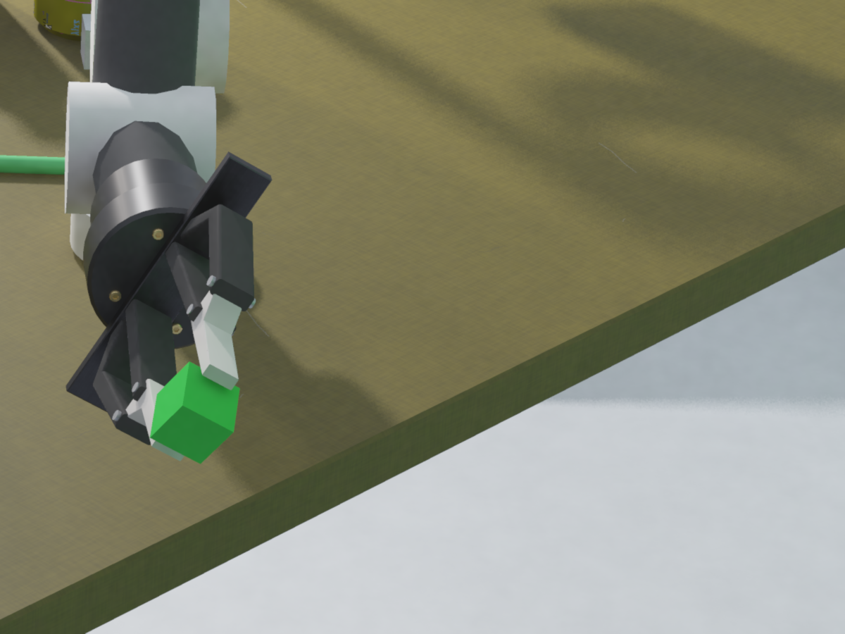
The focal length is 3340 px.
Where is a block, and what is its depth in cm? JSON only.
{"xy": [193, 414], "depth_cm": 131.0}
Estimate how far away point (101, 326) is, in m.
1.671
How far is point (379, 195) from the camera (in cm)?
183.4
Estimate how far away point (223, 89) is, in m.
1.688
